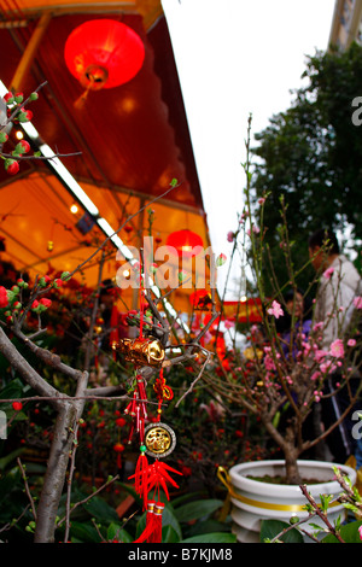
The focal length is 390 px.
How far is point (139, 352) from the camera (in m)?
0.716
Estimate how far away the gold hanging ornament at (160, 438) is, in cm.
81.0
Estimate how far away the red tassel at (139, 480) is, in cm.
78.5
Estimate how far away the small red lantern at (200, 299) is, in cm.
107.9
